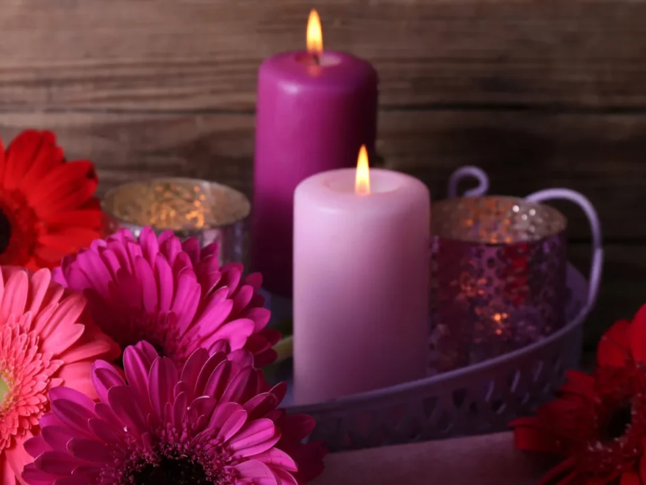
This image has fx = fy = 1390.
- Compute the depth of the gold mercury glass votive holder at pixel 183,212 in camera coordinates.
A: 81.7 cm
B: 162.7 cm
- A: 81.7 cm
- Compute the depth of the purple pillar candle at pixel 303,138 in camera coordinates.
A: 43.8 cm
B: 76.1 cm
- B: 76.1 cm
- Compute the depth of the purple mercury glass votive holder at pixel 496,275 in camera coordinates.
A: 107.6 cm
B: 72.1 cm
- B: 72.1 cm
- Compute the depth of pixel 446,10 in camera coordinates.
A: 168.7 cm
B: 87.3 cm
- B: 87.3 cm
